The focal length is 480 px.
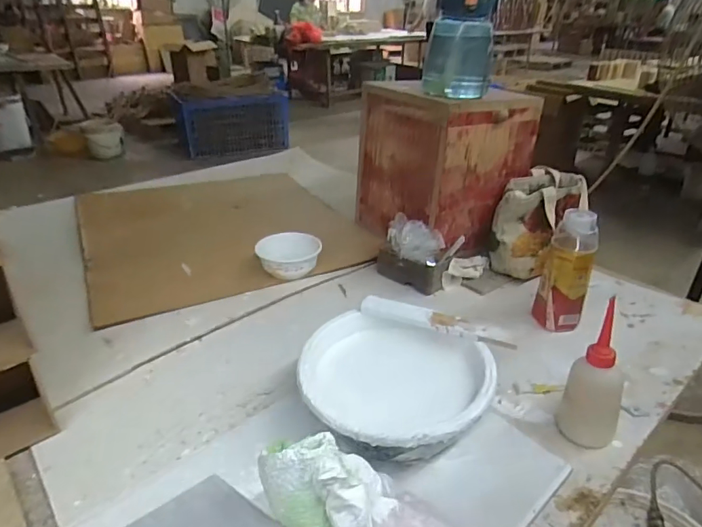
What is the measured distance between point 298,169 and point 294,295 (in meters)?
0.728

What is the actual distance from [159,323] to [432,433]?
18.70 inches

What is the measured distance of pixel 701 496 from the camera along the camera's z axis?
1.078m

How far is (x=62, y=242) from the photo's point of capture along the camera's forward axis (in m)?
0.976

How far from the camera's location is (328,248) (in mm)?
993

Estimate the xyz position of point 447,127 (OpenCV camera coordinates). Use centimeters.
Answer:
(16.3, -22.7, 79.2)

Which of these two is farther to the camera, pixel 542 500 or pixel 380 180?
pixel 380 180

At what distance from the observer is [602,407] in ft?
1.740

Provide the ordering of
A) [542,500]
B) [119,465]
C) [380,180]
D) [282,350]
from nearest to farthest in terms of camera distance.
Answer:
1. [542,500]
2. [119,465]
3. [282,350]
4. [380,180]

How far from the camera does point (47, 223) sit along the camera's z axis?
105.0cm

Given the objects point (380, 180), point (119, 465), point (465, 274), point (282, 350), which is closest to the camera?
point (119, 465)

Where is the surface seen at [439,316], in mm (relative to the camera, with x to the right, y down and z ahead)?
(115, 67, 612)

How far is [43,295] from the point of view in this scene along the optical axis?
2.609ft

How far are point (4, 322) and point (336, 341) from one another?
1.216ft

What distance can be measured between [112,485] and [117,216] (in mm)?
718

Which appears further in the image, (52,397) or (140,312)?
(140,312)

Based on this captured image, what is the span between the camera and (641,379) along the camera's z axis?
642mm

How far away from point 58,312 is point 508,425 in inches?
26.69

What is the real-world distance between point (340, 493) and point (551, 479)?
33.6cm

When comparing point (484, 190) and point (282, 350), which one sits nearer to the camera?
point (282, 350)

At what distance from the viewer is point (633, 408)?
0.593 m

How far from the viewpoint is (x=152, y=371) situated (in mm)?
657

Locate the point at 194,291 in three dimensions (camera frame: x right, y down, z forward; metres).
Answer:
(-0.266, 0.046, 0.826)
